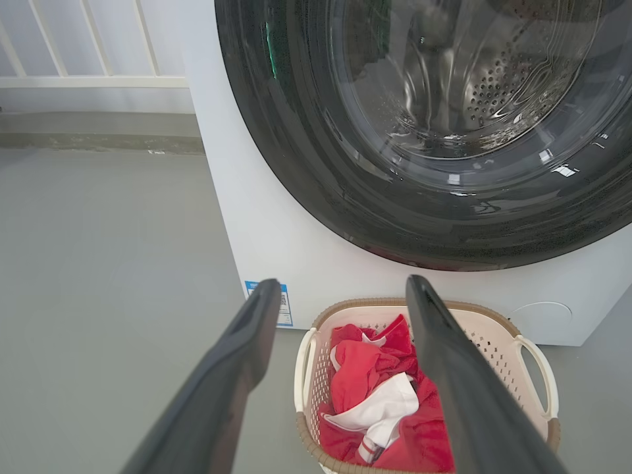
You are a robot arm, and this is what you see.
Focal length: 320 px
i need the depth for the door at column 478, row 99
Looking through the camera, the door at column 478, row 99 is about 331 mm away.

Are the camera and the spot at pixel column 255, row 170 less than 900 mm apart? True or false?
True.

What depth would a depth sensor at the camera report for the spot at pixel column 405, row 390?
The distance between the camera and the spot at pixel column 405, row 390 comes out to 394 mm.

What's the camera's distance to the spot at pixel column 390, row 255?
The range from the camera to the spot at pixel column 390, row 255 is 401 mm.

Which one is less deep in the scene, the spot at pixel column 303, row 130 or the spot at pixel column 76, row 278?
Comparing the spot at pixel column 303, row 130 with the spot at pixel column 76, row 278, the nearer to the camera is the spot at pixel column 303, row 130.

